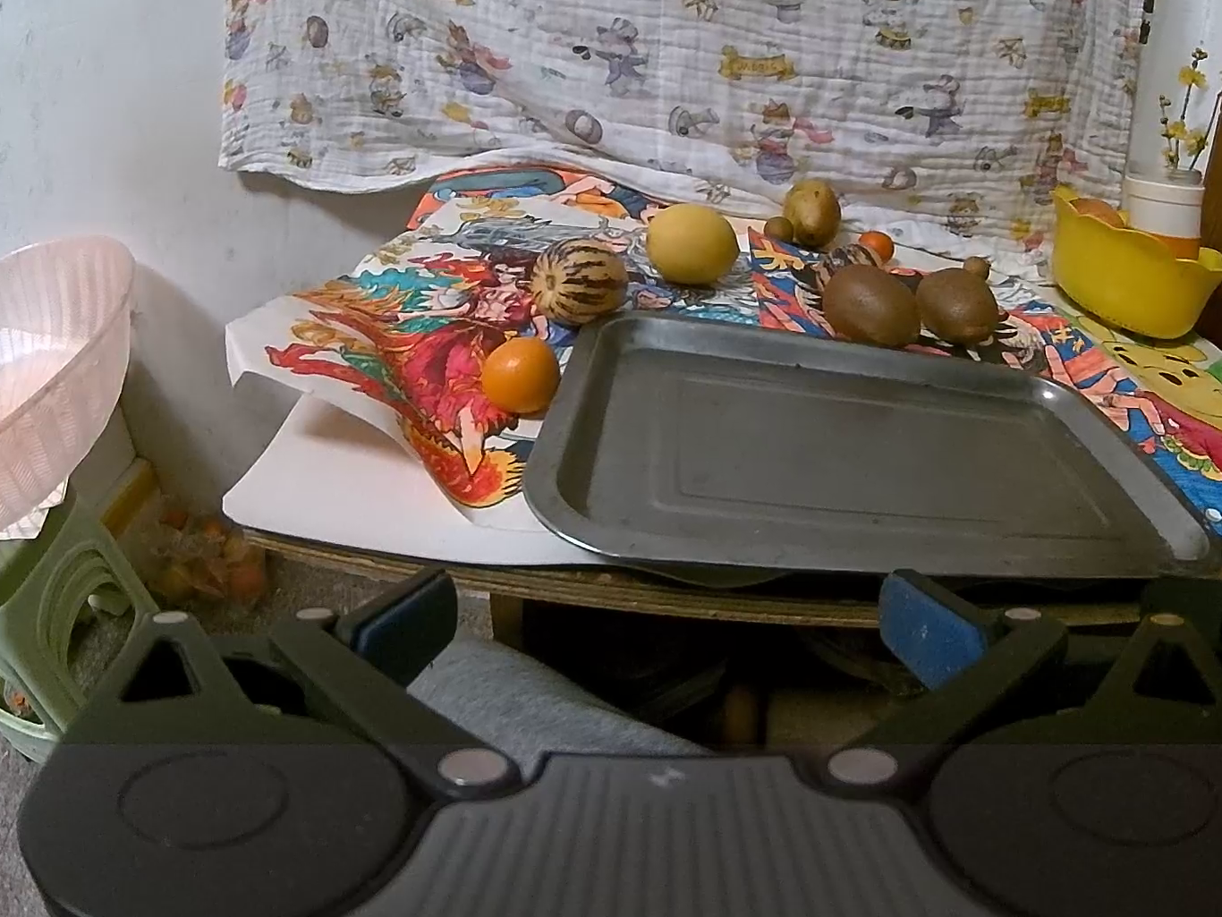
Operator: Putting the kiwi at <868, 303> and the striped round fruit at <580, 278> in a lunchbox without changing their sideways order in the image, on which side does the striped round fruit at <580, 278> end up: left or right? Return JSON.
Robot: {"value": "left"}
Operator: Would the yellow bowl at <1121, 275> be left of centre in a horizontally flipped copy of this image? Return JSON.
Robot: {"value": "yes"}
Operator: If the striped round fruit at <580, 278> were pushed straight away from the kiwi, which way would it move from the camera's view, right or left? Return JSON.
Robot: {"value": "left"}
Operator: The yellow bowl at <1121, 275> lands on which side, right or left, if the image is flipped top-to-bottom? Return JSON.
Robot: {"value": "right"}
